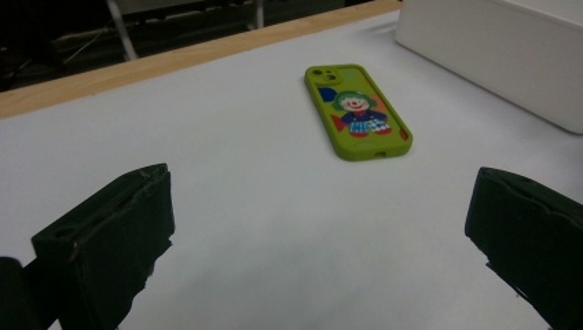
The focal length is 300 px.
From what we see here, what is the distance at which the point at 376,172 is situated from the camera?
0.27m

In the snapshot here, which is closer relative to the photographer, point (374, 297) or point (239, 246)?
point (374, 297)

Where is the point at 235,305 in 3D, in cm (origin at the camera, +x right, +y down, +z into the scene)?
(-3.5, 8.8, 18.7)

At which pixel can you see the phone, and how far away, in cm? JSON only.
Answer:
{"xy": [358, 109], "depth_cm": 31.0}

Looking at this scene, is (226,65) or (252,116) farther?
(226,65)

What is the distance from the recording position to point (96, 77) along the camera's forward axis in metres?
0.39

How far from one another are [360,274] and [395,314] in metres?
0.03

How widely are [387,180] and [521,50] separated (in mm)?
213

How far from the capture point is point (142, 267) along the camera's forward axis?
0.236 ft

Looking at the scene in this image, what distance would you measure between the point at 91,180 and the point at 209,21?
206.2 centimetres

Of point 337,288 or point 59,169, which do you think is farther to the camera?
point 59,169

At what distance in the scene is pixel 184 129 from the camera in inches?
11.68

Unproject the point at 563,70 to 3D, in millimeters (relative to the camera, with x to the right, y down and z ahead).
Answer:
(265, -93, 289)

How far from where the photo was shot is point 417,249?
217 millimetres

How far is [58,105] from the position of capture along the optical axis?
0.32 meters

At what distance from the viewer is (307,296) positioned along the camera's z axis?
0.630 feet

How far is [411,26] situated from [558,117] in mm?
204

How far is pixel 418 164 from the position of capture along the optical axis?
27.5 cm
